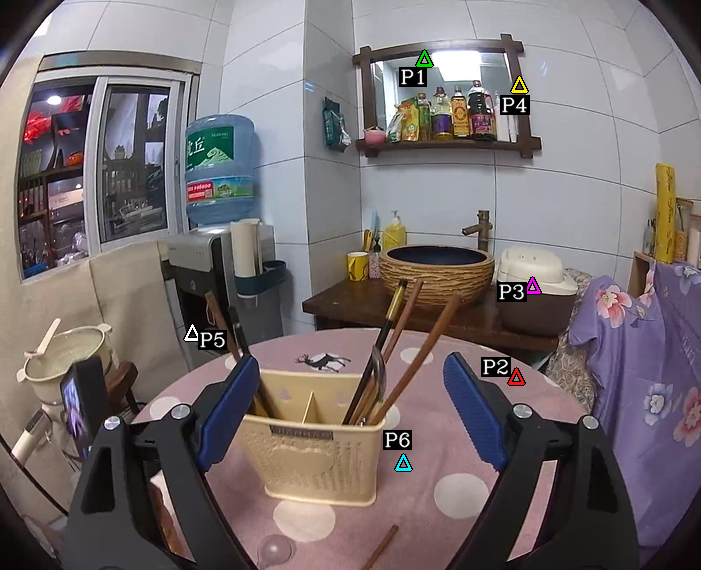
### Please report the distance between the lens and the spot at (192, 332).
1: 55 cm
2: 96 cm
2

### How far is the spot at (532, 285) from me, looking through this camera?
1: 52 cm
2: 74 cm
1

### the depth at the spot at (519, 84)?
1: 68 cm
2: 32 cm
1

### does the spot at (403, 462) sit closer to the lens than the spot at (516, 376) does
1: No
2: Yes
2

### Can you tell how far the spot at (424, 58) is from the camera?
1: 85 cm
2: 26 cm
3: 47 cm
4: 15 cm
1

